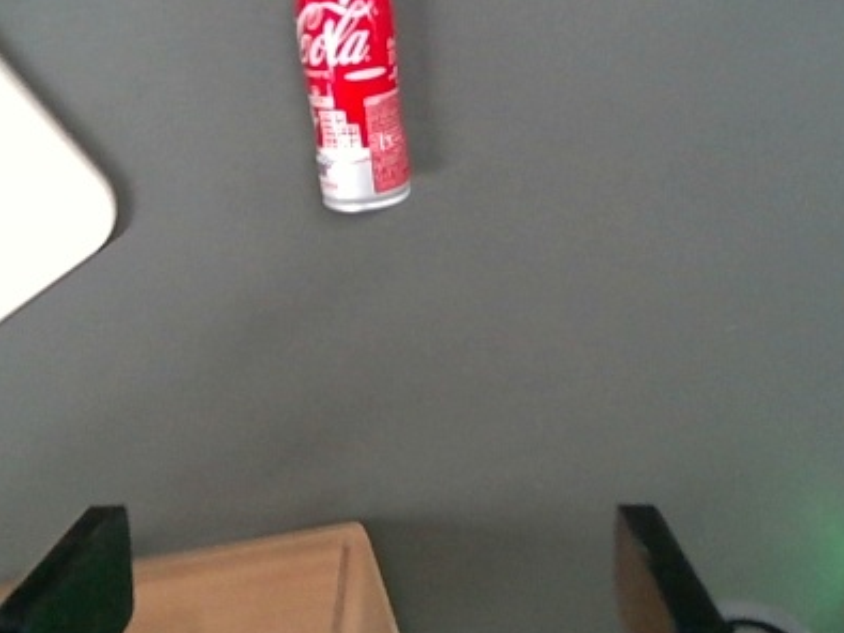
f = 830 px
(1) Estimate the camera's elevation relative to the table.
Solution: ~48.7 cm
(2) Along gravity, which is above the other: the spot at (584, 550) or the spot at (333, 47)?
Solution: The spot at (333, 47)
